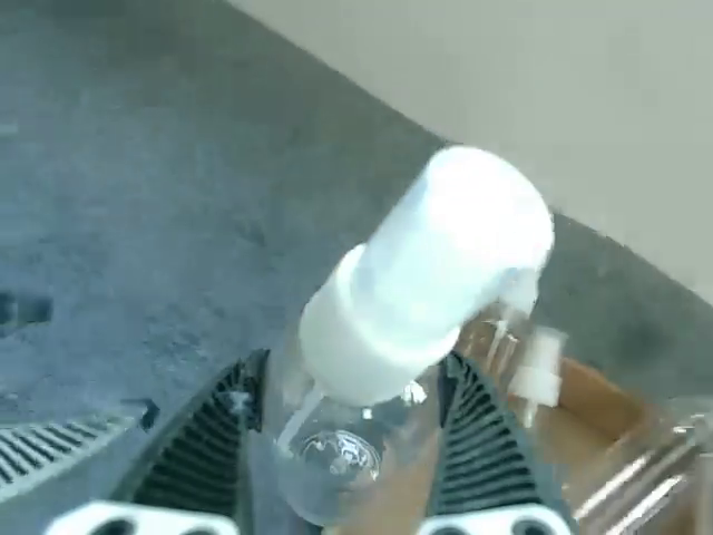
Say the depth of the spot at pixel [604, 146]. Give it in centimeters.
37.7 centimeters
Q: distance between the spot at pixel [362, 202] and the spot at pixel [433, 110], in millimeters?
125 millimeters
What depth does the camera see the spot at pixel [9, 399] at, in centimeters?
26.0 centimeters
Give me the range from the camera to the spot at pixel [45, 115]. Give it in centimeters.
38.8 centimeters
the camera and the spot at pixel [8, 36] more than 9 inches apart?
yes
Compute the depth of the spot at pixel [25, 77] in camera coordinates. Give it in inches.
16.2 inches
